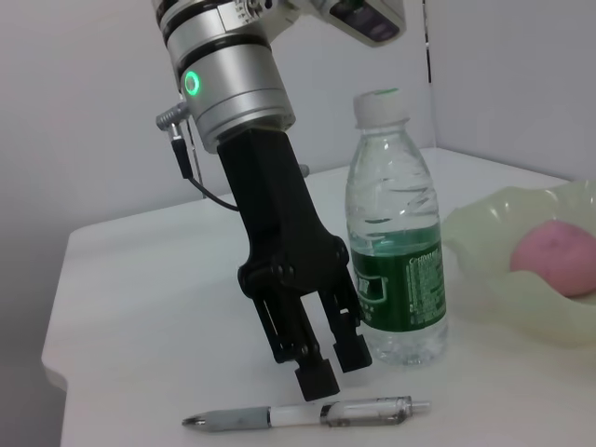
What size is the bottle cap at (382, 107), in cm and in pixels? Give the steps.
Real span ≈ 3.0 cm
Edges: (354, 112), (405, 104)
Span in pixels = √((405 - 354)² + (112 - 104)²) = 52 px
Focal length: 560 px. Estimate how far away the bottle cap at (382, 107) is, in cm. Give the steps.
Depth = focal length · real span / span in pixels = 560 · 3.0 / 52 = 32.3 cm
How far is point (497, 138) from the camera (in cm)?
81.7
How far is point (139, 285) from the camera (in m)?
0.591
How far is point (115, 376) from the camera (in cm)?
42.6
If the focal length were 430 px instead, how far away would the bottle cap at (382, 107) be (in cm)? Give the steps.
Depth = focal length · real span / span in pixels = 430 · 3.0 / 52 = 24.8 cm
